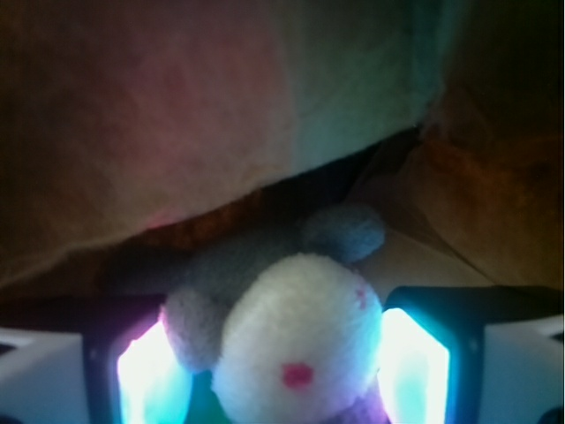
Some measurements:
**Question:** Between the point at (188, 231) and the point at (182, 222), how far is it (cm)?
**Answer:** About 0.3 centimetres, straight-line.

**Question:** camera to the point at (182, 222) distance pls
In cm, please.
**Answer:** Its depth is about 7.8 centimetres.

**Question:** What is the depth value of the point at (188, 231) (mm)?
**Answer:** Roughly 77 millimetres from the viewpoint.

